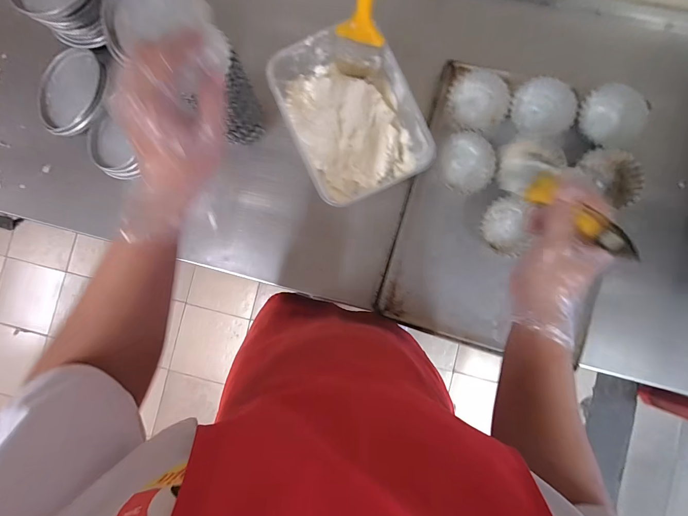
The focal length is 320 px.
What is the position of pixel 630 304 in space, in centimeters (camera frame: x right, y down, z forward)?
(50.7, 8.3, 56.8)

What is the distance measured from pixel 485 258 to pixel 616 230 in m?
0.228

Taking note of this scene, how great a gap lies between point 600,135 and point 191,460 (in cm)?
71.2

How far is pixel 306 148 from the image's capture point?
20.15 inches

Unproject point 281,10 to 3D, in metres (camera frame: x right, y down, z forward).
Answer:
(-0.133, -0.525, 0.680)

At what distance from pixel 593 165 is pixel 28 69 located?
1099 mm

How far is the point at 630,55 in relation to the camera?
0.622 meters

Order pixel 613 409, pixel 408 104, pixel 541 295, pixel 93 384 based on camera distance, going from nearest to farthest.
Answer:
1. pixel 93 384
2. pixel 541 295
3. pixel 408 104
4. pixel 613 409

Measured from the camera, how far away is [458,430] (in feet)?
0.865

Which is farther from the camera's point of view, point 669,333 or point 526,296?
point 669,333

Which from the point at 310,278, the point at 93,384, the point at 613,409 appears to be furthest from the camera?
the point at 613,409

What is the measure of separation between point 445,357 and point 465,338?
93.6cm

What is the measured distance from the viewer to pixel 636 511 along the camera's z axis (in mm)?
1404

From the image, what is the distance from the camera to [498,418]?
1.229 feet

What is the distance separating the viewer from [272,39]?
715mm

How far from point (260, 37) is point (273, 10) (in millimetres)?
59

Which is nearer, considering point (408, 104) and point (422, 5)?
point (408, 104)

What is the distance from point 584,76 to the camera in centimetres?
65.8

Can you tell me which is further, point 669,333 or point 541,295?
point 669,333

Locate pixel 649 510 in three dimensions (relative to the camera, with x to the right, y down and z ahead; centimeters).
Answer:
(132.6, 109.6, 139.1)

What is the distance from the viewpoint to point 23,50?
2.140 ft

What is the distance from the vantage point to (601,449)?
1441mm

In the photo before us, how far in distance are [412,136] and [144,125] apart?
39.8cm
